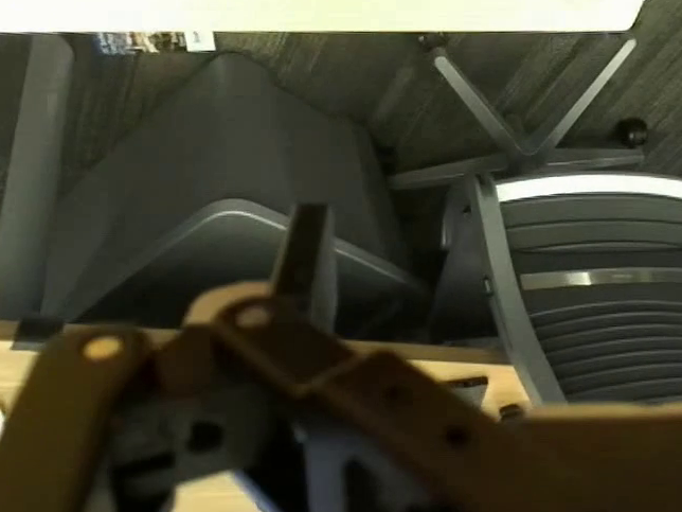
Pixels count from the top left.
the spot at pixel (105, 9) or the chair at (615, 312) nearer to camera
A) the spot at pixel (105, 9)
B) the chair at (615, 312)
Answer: A
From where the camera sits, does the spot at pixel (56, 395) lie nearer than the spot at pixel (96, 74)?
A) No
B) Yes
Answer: B
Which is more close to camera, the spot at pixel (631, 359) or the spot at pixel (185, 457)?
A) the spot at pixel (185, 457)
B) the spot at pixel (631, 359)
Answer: A
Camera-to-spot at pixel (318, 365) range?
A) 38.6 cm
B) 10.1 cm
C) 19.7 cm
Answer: B
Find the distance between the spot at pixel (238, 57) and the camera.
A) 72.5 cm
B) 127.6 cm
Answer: B
